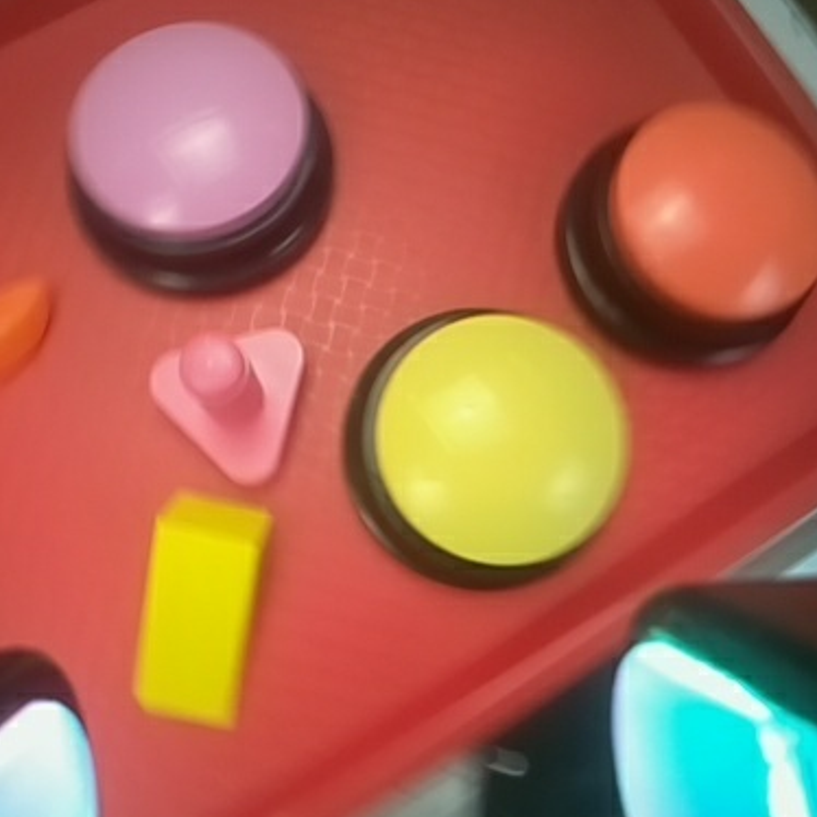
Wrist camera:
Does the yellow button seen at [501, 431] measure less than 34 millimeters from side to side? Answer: Nope.
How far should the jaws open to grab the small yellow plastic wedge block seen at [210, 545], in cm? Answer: Approx. 3.1 centimeters.
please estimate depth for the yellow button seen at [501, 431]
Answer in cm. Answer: Approx. 19.5 centimeters.
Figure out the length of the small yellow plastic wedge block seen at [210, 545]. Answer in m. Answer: Approx. 0.064 meters.
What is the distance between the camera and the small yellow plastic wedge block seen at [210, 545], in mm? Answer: Approx. 202 millimeters.
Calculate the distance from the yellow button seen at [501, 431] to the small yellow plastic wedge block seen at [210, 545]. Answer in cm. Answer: Approx. 8.6 centimeters.
